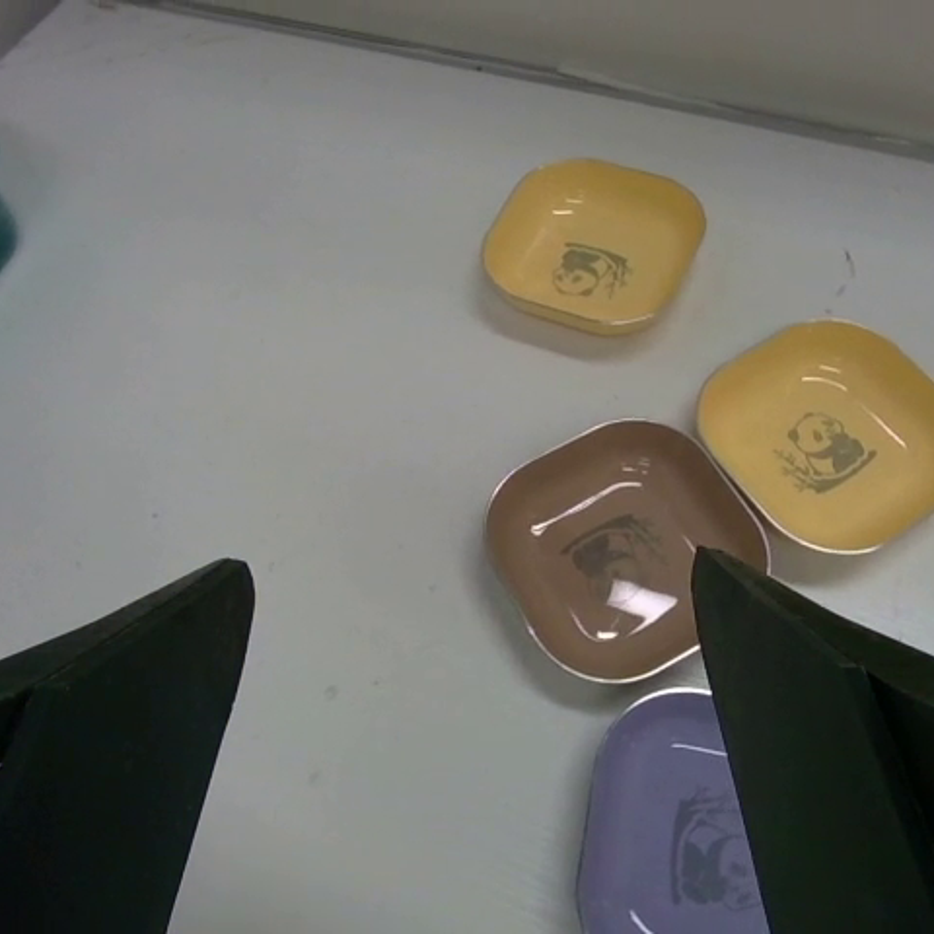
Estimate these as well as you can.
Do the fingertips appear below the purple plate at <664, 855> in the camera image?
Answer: No
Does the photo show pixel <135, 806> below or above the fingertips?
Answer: Below
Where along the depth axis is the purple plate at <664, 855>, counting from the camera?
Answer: 379 millimeters
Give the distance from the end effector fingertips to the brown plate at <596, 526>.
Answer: 324 millimeters
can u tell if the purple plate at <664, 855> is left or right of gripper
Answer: Right
